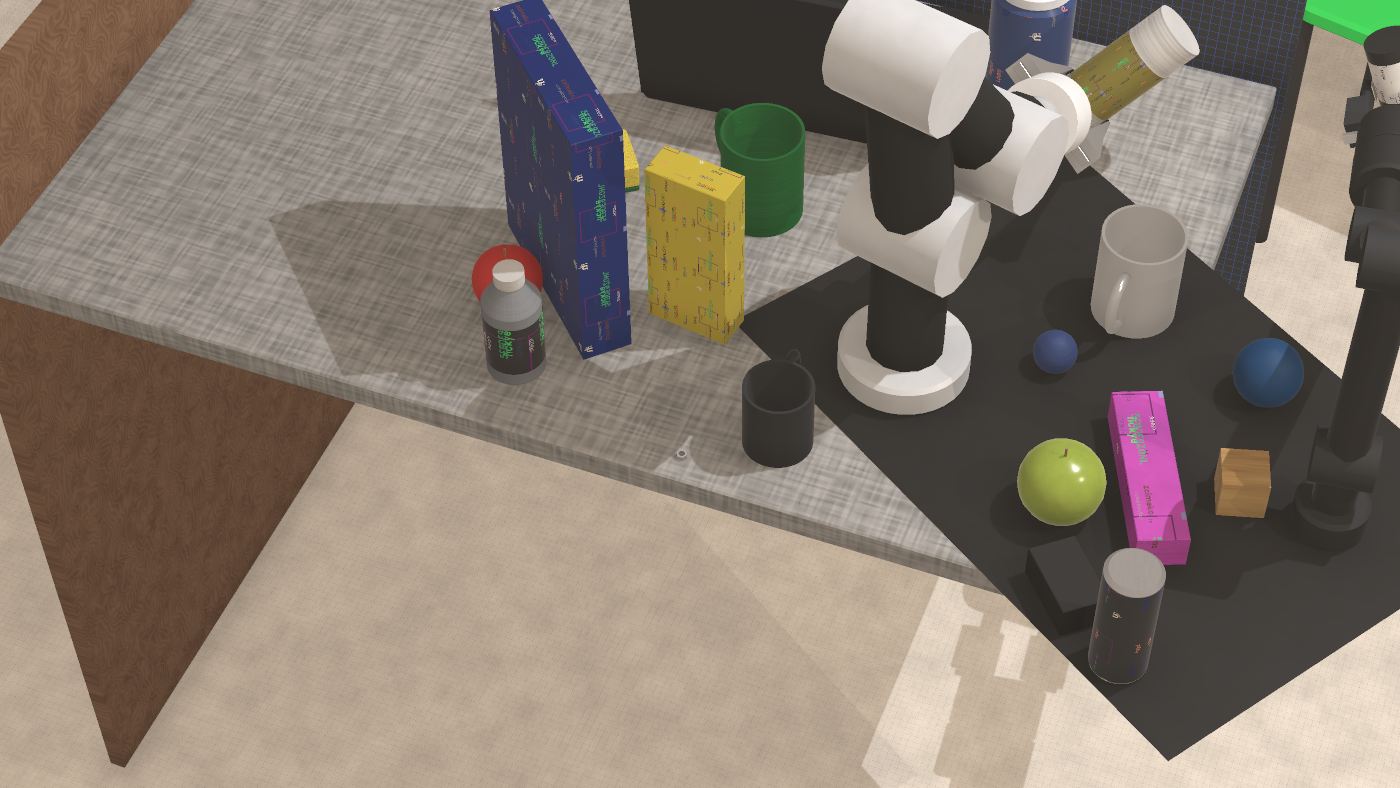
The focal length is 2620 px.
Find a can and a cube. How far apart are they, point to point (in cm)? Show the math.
Can: at (1126, 615), depth ≈ 222.8 cm
Cube: at (1242, 483), depth ≈ 240.0 cm
Difference across the image ≈ 17.1 cm
Depth difference = 240.0 − 222.8 = 17.2 cm
Straight-line distance = √(difference across the image² + depth difference²) = √(17.1² + 17.2²) = 24.3 cm
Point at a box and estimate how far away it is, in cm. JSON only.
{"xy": [563, 175], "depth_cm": 241.0}
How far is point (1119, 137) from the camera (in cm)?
277.1
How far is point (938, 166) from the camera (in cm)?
229.4
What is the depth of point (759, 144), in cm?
269.2
